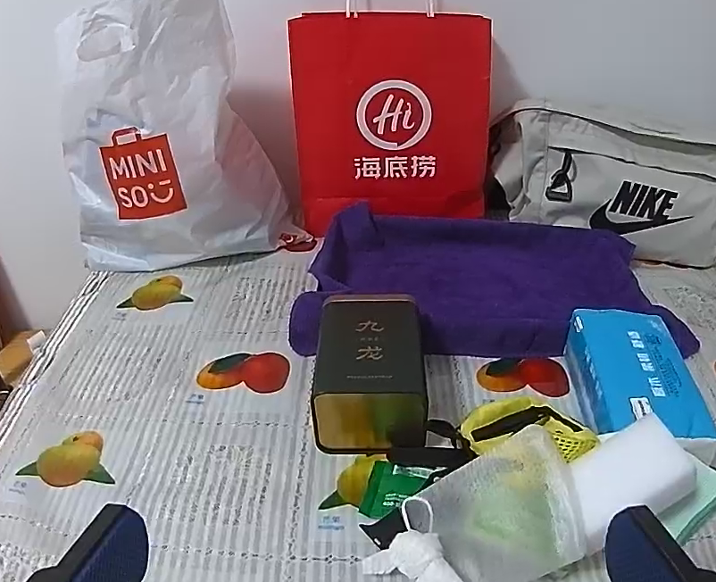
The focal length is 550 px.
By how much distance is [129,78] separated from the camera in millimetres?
486

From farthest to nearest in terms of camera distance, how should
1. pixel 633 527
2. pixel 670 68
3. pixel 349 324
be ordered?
pixel 670 68
pixel 349 324
pixel 633 527

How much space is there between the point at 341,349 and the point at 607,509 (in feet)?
0.71

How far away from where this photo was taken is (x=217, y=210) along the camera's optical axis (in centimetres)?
58.4

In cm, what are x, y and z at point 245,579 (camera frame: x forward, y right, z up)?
(30.1, -7.2, -17.7)

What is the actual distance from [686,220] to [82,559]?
71.8cm

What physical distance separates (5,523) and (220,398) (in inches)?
8.26

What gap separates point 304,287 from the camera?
590 mm

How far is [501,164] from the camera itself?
670 mm

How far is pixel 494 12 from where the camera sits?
65.5 cm

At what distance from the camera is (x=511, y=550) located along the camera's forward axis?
28.1 cm

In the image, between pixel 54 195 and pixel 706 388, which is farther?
pixel 54 195

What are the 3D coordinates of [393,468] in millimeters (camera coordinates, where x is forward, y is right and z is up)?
(378, 25, -127)

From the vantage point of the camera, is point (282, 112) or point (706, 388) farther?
point (282, 112)

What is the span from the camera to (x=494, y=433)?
37.3cm

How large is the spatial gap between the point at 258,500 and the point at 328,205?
0.40m

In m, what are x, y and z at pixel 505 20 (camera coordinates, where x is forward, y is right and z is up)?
(0.662, 0.194, 0.371)

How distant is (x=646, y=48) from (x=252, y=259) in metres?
0.64

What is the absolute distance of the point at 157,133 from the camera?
515mm

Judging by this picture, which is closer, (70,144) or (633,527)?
(633,527)

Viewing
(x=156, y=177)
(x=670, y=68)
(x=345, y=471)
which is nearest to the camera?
(x=345, y=471)

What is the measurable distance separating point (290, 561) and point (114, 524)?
0.26 m

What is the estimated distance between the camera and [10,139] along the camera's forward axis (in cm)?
69.8
